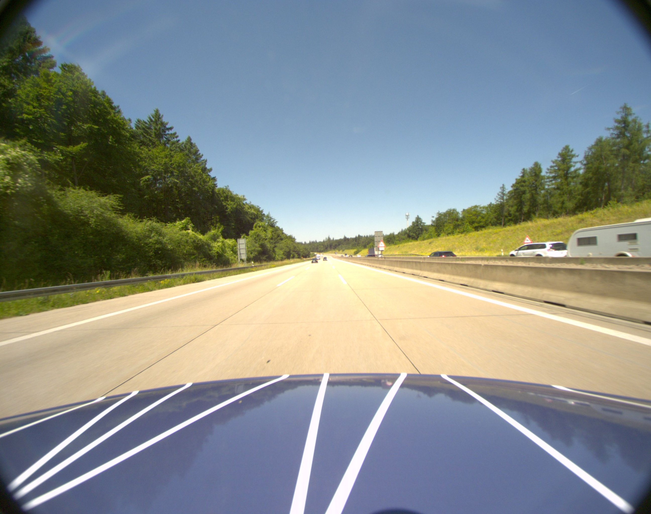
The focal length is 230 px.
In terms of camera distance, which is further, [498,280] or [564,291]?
[498,280]

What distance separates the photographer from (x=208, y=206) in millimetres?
60168

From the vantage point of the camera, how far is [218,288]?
1366 cm

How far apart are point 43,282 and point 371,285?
16.4 meters

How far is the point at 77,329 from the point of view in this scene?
5995 mm

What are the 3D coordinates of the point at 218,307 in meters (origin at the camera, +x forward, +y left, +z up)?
(8.12, 3.86, -1.71)

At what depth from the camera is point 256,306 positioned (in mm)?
8143

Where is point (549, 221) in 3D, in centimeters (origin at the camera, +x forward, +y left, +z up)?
(3586, -3498, 593)

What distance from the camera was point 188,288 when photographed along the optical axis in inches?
553

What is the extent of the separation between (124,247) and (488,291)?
22322 millimetres

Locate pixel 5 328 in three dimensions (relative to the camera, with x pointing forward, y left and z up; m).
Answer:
(6.36, 8.93, -1.92)

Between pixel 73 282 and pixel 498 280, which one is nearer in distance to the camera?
pixel 498 280

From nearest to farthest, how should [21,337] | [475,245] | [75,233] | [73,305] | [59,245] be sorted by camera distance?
[21,337] → [73,305] → [59,245] → [75,233] → [475,245]

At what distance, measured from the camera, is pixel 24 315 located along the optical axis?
294 inches

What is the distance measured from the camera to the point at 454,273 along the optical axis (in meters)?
11.1

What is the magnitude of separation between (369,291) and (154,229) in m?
19.8

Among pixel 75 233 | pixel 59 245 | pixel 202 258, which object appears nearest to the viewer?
pixel 59 245

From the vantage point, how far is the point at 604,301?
16.7 feet

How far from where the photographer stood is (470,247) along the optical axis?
48326 mm

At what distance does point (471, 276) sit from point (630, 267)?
4128mm

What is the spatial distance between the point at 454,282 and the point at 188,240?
2454 cm

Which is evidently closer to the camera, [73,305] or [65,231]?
[73,305]

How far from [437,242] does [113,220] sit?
72691 mm
